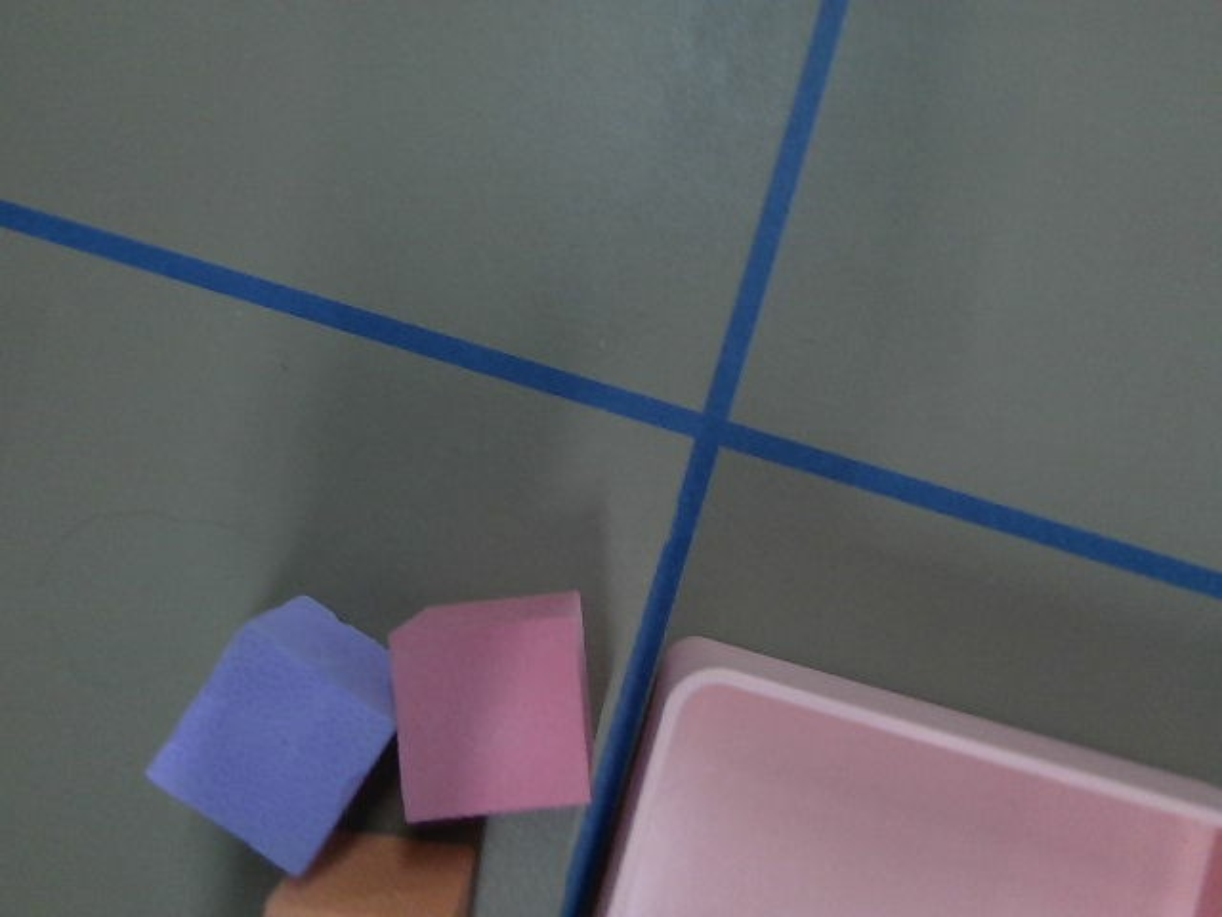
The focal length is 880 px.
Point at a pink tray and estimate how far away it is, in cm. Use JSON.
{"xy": [799, 791], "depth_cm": 34.0}
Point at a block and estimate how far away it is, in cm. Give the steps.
Pixel: (273, 746)
Opposite edges: (211, 678), (363, 777)
Size in pixels = √((363 - 211)² + (777 - 678)²) = 181 px
Actual size ≈ 5.8 cm
Depth = focal length · actual size / size in pixels = 880 · 5.8 / 181 = 28.2 cm
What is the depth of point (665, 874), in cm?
34.0
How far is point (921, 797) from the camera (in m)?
0.34
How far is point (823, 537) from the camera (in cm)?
34.4
